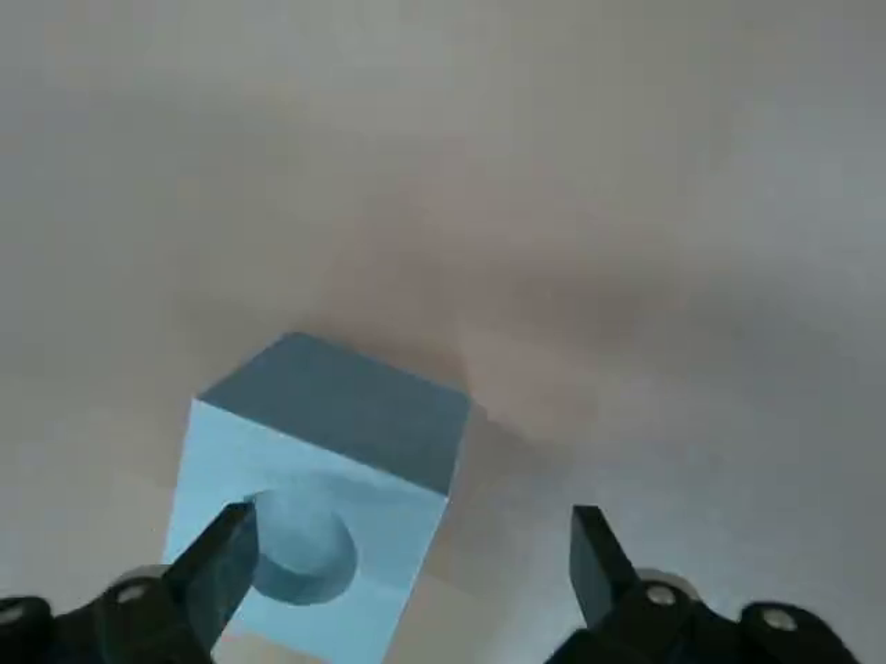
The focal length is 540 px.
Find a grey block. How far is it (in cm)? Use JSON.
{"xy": [339, 441], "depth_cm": 18.3}
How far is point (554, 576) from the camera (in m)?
0.268
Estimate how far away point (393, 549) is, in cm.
18.4
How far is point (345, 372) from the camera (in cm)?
22.7
